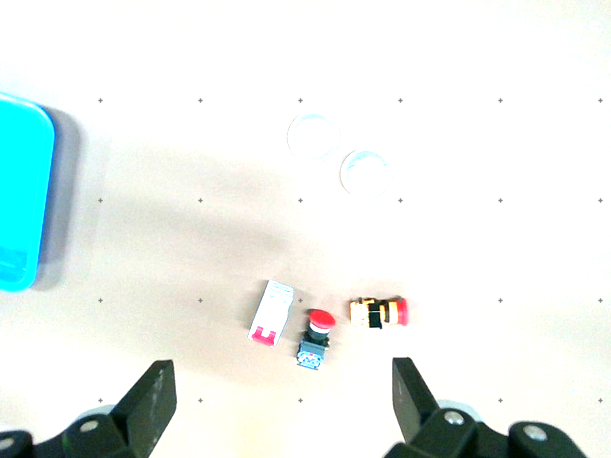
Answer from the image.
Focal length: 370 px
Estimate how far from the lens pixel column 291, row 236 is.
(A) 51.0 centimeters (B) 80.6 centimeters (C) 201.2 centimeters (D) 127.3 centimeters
A
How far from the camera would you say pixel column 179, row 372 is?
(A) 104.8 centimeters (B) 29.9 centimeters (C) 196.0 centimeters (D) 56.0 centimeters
D
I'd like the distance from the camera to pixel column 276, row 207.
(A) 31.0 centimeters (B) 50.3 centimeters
B
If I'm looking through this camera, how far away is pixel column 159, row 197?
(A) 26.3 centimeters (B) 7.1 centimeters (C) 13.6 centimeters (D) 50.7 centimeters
D
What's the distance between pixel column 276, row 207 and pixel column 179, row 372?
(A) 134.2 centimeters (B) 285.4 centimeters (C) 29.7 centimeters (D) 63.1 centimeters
C
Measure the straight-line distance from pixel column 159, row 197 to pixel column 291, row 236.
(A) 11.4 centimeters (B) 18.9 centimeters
B
